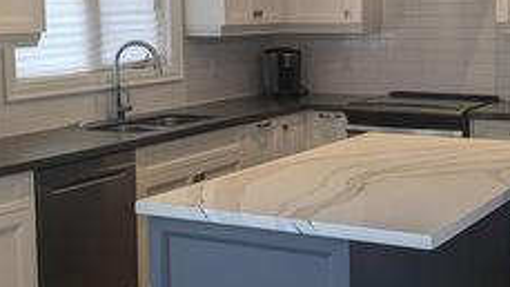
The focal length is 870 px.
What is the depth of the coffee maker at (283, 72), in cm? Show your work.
Edge pixels: (284, 46), (284, 98)
True span: about 33.7 cm
Span in pixels = 98 - 46 = 52 px
Depth = focal length * true span / span in pixels = 870 * 33.7 / 52 = 563.8 cm
